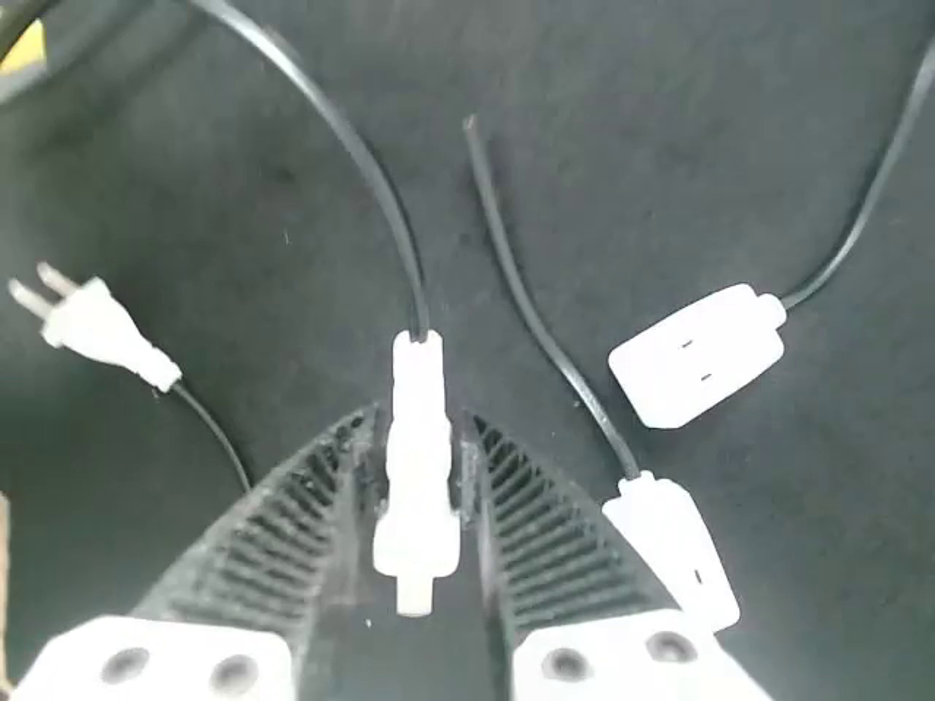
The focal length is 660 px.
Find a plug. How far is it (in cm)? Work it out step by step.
Pixel: (85, 322)
Edges: (73, 349), (122, 306)
Size in the image = sqrt((122 - 73)^2 + (349 - 306)^2) = 65 px
Physical size ≈ 2.0 cm
Distance = focal length * physical size / size in the image = 660 * 2.0 / 65 = 20.3 cm
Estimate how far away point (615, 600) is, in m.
0.087
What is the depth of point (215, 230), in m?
0.221
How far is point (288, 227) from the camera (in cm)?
22.2
